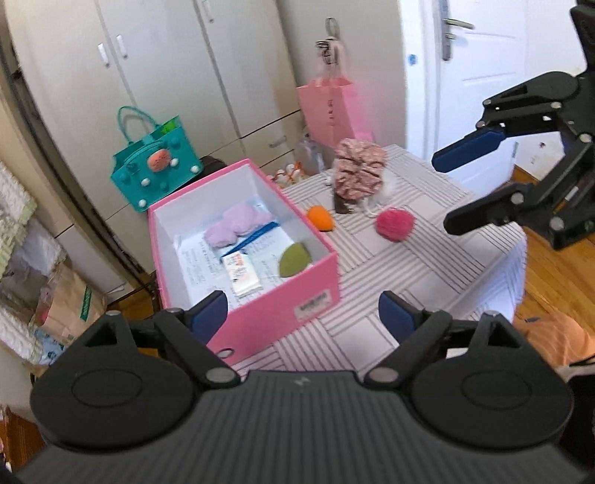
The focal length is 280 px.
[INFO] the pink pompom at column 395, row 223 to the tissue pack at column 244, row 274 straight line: 24.8 cm
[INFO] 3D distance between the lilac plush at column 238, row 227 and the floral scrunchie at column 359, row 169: 22.9 cm
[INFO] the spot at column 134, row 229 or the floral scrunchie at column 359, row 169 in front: The floral scrunchie at column 359, row 169
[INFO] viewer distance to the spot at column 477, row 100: 83.9 cm
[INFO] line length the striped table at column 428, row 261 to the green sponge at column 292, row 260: 21.0 cm
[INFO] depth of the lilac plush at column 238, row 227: 45.9 cm
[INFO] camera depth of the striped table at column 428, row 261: 39.6 cm
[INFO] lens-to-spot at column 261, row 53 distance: 101.4 cm
